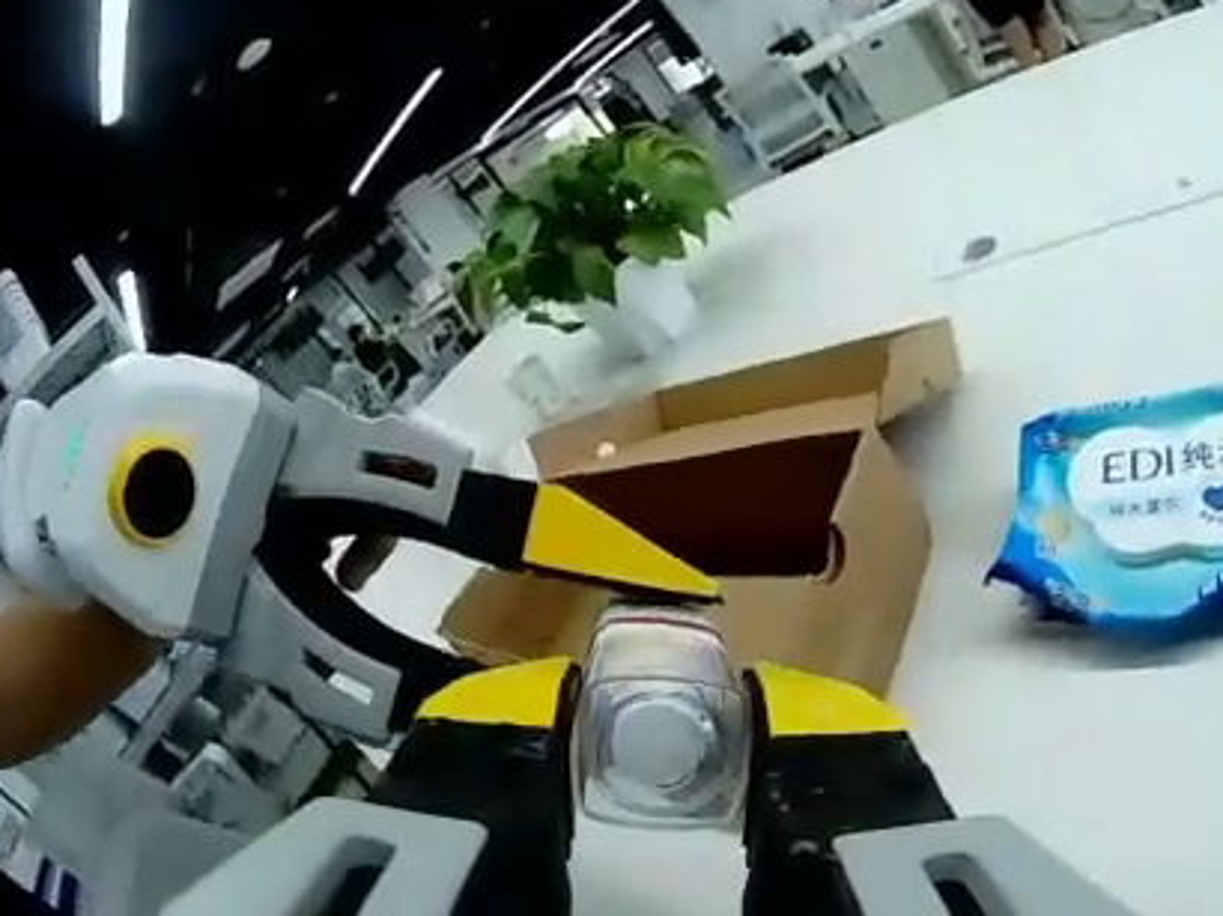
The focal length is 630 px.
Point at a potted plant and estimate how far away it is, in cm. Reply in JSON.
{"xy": [583, 237], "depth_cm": 75.0}
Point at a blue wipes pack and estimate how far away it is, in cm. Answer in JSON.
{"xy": [1185, 505], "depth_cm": 19.3}
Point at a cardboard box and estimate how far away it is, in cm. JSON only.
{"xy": [762, 475], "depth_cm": 35.4}
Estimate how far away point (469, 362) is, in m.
1.815
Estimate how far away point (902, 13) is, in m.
2.668
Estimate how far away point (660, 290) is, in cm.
84.4
